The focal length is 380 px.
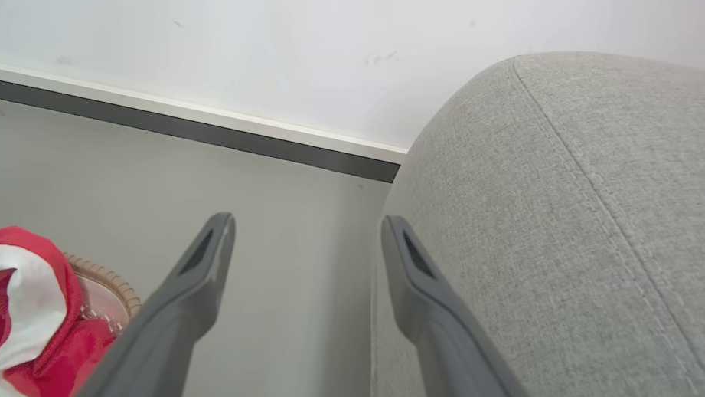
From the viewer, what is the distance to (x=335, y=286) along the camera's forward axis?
1.598 feet

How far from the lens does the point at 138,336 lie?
6.5 cm

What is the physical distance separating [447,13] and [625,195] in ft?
1.29

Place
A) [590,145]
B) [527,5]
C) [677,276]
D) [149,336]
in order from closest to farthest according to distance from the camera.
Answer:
1. [149,336]
2. [677,276]
3. [590,145]
4. [527,5]

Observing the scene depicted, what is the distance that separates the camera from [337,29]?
50.0 centimetres

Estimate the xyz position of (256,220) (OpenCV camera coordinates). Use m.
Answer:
(-0.140, 0.032, 0.530)

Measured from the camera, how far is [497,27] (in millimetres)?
492

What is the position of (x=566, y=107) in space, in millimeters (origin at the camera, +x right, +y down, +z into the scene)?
(116, -49, 215)

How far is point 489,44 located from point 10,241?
544mm

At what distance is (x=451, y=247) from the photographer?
21.4cm

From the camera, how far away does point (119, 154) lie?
0.55 metres

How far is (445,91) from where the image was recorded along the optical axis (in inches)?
21.73

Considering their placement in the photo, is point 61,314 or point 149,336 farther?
point 61,314

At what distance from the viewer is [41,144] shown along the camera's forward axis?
52.1cm

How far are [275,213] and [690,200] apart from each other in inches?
18.37

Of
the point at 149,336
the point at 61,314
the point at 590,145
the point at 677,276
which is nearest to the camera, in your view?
the point at 149,336

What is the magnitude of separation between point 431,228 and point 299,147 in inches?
16.37

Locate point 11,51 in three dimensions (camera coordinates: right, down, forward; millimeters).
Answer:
(-539, -234, 523)

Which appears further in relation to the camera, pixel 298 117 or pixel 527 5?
pixel 298 117

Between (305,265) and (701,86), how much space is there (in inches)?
16.11

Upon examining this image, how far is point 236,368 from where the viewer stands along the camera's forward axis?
0.38 m

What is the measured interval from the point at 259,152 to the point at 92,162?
258 millimetres

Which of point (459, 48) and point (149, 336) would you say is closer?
point (149, 336)
